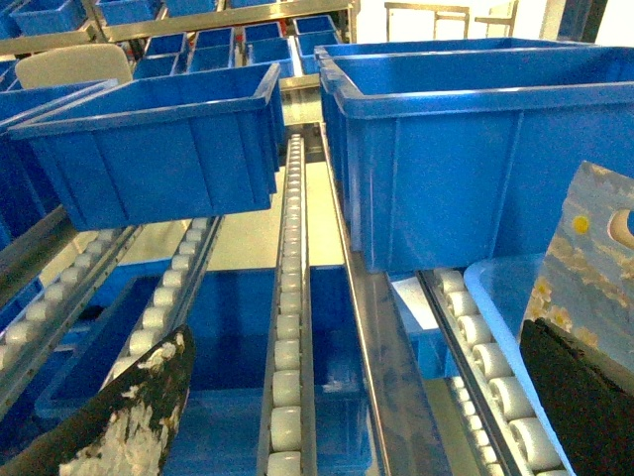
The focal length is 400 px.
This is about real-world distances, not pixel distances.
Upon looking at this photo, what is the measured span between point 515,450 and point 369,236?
0.20m

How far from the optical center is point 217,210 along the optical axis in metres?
0.61

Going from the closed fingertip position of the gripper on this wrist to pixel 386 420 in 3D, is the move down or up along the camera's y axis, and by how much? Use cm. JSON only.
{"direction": "down", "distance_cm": 9.2}

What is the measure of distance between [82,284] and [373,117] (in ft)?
1.44

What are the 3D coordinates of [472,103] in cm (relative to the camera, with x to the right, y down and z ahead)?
(11.1, -11.3, 30.9)

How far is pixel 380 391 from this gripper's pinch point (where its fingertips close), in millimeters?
201

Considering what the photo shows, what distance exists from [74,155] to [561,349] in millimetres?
628

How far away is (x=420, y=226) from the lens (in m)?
0.37

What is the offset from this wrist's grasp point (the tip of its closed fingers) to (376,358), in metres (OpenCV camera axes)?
(0.029, 0.063, 0.208)

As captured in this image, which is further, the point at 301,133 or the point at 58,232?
the point at 301,133

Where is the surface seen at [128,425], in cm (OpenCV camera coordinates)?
(-3.6, 3.2, 7.1)

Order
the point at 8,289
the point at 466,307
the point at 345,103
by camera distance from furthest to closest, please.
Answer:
the point at 8,289
the point at 466,307
the point at 345,103

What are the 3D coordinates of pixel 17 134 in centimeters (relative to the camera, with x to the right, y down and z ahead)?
(-41.3, -15.2, 52.1)

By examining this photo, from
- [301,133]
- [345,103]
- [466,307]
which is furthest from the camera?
[301,133]

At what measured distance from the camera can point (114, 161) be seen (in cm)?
55.5

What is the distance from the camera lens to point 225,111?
52.5 centimetres

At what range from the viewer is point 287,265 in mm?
481

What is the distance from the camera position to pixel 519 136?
12.98 inches

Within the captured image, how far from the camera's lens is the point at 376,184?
13.55 inches

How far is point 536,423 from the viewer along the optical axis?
265 mm

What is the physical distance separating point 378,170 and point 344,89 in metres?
0.07

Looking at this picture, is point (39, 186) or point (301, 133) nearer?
point (39, 186)

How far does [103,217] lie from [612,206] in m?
0.63

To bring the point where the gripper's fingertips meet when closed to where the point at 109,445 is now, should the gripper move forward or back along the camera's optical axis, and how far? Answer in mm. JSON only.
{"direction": "back", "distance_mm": 34}

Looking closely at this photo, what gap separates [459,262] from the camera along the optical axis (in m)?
0.40

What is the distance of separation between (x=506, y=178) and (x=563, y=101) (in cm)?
7.2

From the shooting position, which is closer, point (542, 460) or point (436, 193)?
point (542, 460)
